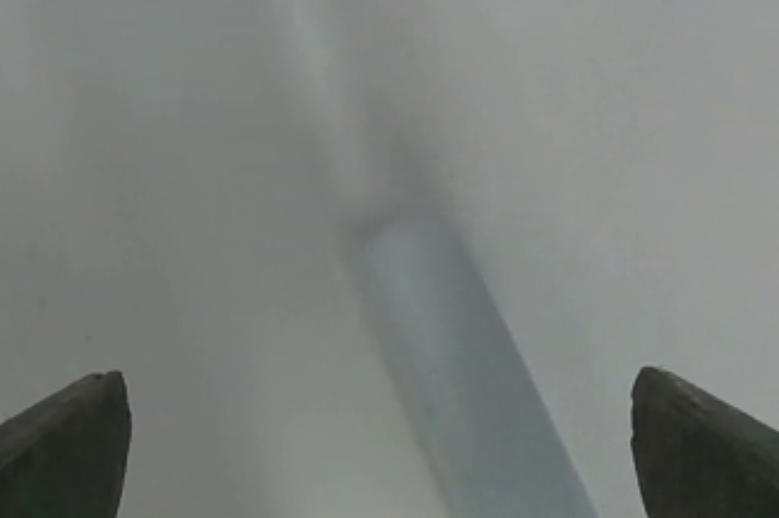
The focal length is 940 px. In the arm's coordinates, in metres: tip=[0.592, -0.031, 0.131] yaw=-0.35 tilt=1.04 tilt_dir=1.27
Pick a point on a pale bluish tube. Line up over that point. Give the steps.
Pale bluish tube: pixel (480, 425)
Going straight down, the gripper lands at: (410, 403)
Gap right in the picture ≈ 0.018 m
Gap up in the picture ≈ -0.005 m
Picture right, in the arm's axes = (cos(yaw), sin(yaw)) = (cos(-0.35), sin(-0.35)) = (0.939, -0.343)
Picture up, in the arm's axes = (-sin(yaw), cos(yaw)) = (0.343, 0.939)
Move = gap right · picture right + gap up · picture up = 0.018 · (0.939, -0.343) + (-0.005) · (0.343, 0.939) = (0.015, -0.011) m
New position = tip + move = (0.592, -0.031) + (0.015, -0.011) = (0.607, -0.042) m
Length of the move = √(0.015² + (-0.011)²) = 0.019 m
Lined up before the move (within 0.02 m)? 0.019 < 0.02, so yes
